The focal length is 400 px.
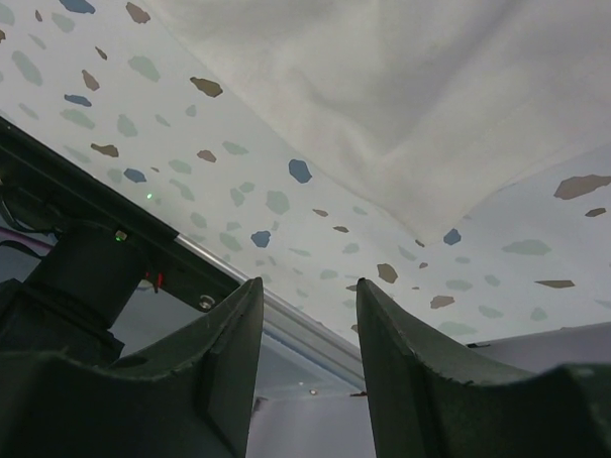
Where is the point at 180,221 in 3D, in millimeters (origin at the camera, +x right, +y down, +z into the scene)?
(-87, -5, 278)

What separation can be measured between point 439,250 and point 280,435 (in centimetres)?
39.3

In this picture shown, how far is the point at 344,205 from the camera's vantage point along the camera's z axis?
0.22 meters

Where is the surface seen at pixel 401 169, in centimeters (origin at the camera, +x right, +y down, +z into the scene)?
(4.5, -2.8, 18.6)

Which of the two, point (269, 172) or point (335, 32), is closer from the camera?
point (335, 32)

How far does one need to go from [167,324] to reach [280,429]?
0.682ft

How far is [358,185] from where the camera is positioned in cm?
20.2

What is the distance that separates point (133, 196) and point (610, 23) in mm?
261

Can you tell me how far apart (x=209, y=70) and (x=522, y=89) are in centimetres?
12.6

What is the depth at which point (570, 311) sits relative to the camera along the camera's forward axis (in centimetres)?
22.7

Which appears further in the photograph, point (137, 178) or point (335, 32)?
point (137, 178)

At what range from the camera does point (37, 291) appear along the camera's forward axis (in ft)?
0.80

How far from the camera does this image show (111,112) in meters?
0.21

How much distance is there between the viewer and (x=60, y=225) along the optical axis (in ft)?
0.93

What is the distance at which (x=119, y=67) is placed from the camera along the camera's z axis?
0.19 meters

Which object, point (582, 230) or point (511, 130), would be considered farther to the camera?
point (582, 230)

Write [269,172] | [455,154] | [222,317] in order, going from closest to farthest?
[222,317], [455,154], [269,172]

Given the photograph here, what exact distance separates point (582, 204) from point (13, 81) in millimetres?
292

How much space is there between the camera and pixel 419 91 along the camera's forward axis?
0.505ft

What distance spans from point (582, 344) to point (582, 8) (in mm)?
229

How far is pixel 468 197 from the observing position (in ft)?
0.61

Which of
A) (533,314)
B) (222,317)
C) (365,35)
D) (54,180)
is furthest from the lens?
(54,180)

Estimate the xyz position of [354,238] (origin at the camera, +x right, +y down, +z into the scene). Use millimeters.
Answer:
(29, 6, 236)
